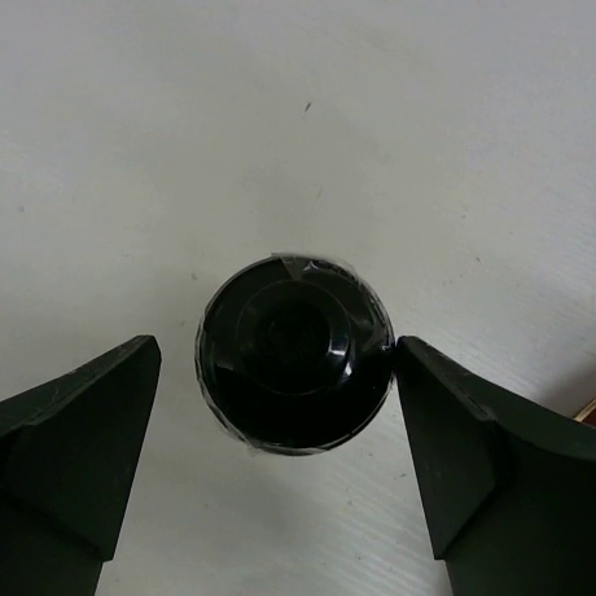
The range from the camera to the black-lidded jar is 5.4 inches.
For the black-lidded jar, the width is 2.2 inches.
